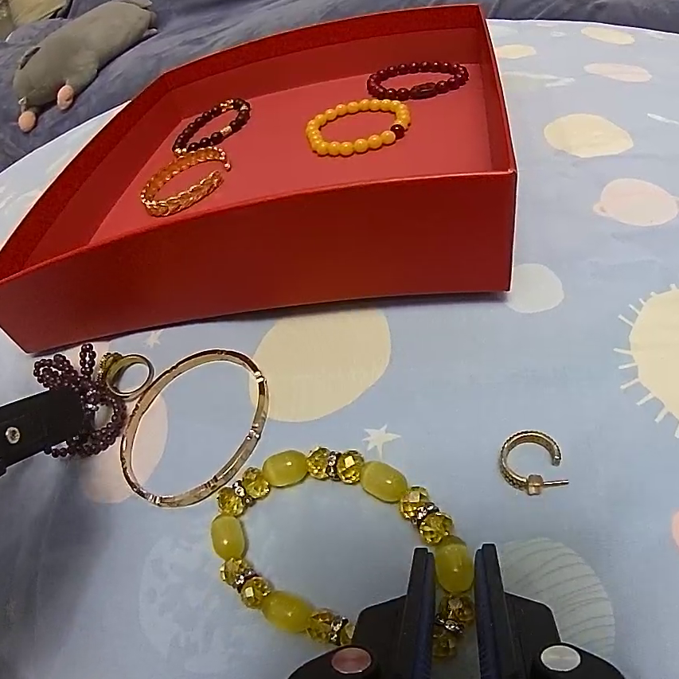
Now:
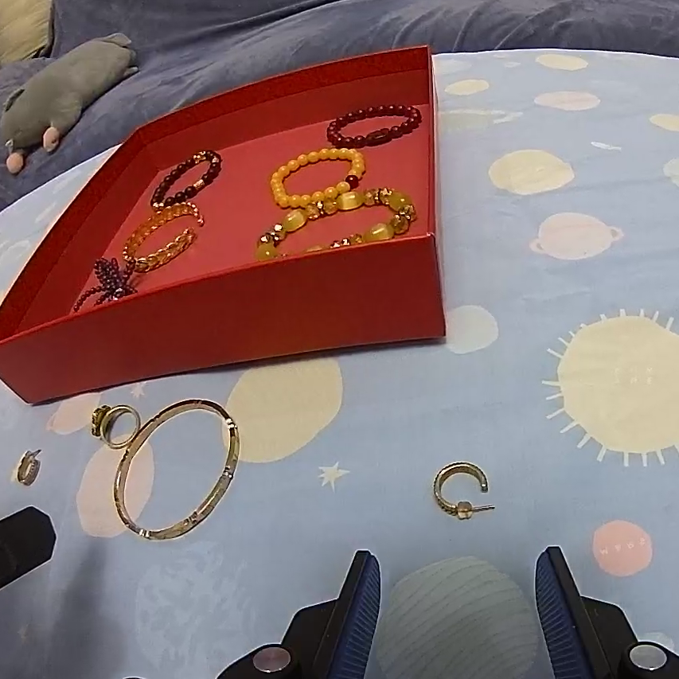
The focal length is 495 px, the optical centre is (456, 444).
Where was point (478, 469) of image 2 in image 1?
[550, 439]
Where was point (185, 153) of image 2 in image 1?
[211, 101]
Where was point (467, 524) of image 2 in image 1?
[538, 501]
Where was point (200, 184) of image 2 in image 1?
[227, 130]
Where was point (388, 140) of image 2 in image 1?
[434, 95]
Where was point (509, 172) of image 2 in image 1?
[565, 134]
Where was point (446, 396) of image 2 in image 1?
[511, 357]
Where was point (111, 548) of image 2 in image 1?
[115, 516]
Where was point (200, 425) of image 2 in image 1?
[224, 378]
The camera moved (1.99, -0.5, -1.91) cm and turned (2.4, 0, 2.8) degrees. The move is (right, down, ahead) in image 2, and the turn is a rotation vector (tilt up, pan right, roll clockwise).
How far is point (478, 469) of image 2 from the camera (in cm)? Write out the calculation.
Same point in image 1: (550, 439)
Lens distortion: small
With the camera's turn undone = (550, 439) rotated by (-2.4, 0, -2.8) degrees = (550, 455)
Parallax in x = 550 - 478 = 72 px
Pixels from centre = 550 - 456 = 94 px
Depth = (focal length × move right - pixels from centre × move ahead) / parallax = (495 × 1.99 - 94 × (-1.91)) / 72 = (985.05 - (-179.54)) / 72 = 1164.59 / 72 = 16.2 cm
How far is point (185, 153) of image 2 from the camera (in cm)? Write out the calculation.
Same point in image 1: (211, 101)
Lens distortion: too large to triangulate
Depth by eye ≈ 30.4 cm
